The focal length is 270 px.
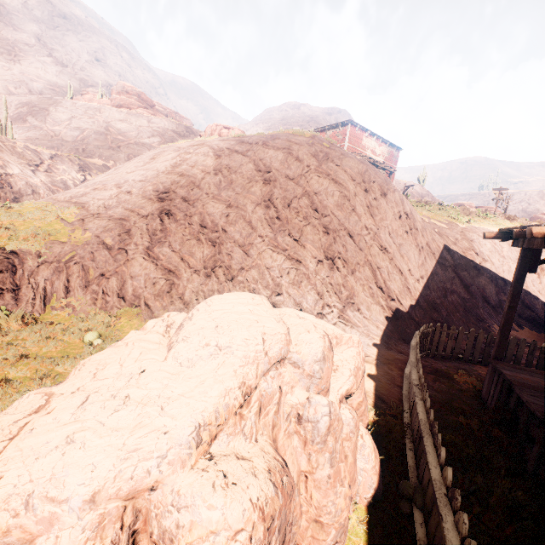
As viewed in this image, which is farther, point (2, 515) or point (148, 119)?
point (148, 119)

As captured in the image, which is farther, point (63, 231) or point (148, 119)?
point (148, 119)

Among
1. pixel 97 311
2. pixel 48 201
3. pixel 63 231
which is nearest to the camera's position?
pixel 97 311

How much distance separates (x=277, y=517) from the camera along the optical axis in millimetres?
1831

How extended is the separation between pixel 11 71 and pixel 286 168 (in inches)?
3273

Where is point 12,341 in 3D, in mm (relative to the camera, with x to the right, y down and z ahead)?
(-5616, 1498, 5883)

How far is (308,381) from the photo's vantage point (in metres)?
2.97

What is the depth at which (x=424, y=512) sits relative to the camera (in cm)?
310

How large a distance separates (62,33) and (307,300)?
107378 mm

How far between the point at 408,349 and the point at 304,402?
22.0 ft

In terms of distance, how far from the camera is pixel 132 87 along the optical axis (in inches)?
2062

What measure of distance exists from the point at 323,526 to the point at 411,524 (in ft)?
4.33

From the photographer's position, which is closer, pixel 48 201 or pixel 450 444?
pixel 450 444

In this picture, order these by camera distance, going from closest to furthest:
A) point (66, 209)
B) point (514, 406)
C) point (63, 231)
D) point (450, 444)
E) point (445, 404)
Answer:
point (450, 444) < point (514, 406) < point (445, 404) < point (63, 231) < point (66, 209)

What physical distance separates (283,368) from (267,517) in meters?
1.36

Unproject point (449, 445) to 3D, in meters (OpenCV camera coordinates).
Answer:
(2.77, 2.72, 4.27)

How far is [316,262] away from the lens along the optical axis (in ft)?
32.2

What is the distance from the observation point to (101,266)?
333 inches

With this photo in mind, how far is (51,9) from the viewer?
73.2 metres

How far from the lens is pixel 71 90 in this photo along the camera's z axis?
52062mm

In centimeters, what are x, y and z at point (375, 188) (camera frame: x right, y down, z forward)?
(449, -367, 1192)

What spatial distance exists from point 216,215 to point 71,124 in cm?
4885

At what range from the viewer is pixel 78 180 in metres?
29.2
